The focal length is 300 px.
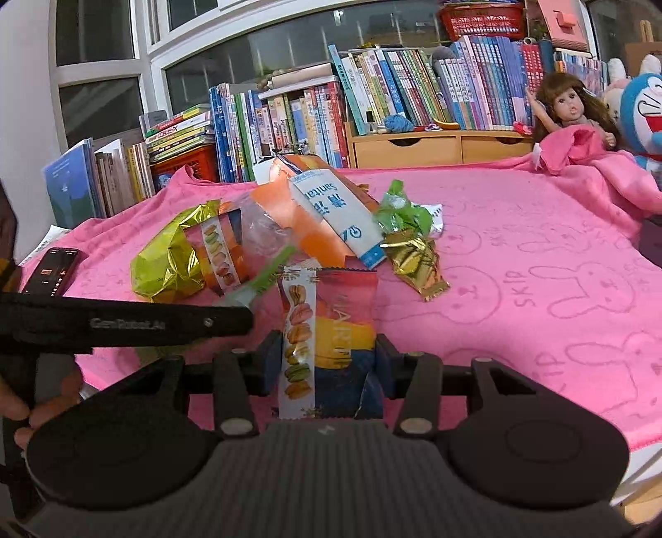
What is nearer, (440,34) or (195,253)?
(195,253)

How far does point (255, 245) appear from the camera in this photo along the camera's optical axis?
0.294 metres

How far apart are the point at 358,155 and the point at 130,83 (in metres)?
0.929

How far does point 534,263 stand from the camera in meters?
0.237

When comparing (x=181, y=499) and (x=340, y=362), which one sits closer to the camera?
(x=181, y=499)

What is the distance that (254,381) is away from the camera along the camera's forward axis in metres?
0.089

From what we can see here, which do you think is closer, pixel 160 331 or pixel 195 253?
pixel 160 331

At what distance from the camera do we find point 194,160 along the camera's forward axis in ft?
2.456

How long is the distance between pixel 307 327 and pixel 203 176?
0.758 metres

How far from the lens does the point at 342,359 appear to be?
12.6 centimetres

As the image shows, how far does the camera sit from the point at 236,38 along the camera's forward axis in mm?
825

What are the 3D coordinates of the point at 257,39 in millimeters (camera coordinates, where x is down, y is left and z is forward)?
(-774, 239, 846)

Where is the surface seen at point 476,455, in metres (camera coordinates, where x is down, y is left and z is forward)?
(0.036, -0.028, 0.044)

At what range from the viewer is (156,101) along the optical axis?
0.940m

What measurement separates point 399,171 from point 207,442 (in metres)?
0.657

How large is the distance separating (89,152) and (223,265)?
60.7 cm

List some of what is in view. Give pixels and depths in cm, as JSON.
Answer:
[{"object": "macaron packet", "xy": [331, 331], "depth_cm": 13.2}, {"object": "pink blanket", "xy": [538, 269], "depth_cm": 22.7}, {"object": "small gold wrapper", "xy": [416, 257], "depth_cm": 23.8}]

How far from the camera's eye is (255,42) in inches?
33.62
